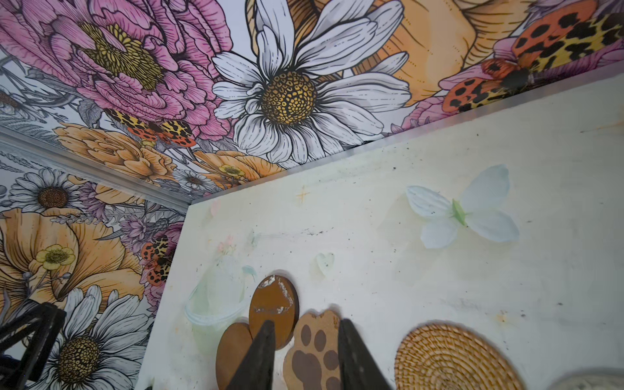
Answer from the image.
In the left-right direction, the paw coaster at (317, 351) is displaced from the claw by 0.5 inches right.
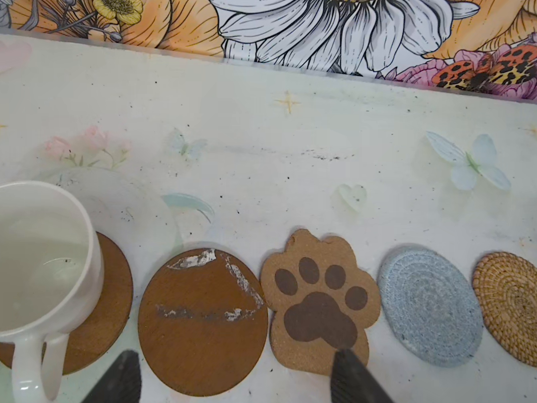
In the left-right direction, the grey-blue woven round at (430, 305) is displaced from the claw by 7.4 inches right.
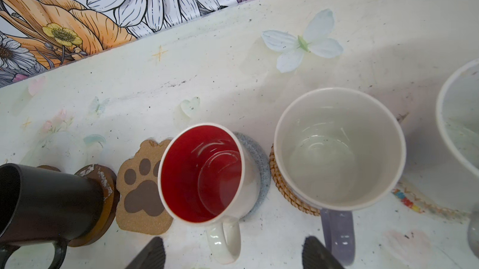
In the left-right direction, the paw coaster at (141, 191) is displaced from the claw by 5.1 inches left.
